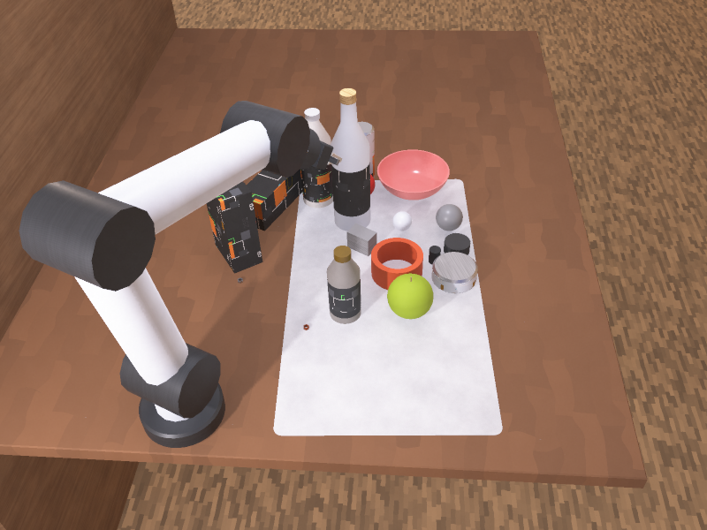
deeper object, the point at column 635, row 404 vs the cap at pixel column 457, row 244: the point at column 635, row 404
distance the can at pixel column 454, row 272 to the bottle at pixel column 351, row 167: 0.28 meters
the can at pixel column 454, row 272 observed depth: 1.31 meters
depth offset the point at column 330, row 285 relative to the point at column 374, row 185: -0.30 meters
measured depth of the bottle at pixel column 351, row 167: 1.35 meters
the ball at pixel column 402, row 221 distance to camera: 1.43 meters
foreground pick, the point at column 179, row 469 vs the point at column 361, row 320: the point at column 361, row 320
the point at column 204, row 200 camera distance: 0.97 meters
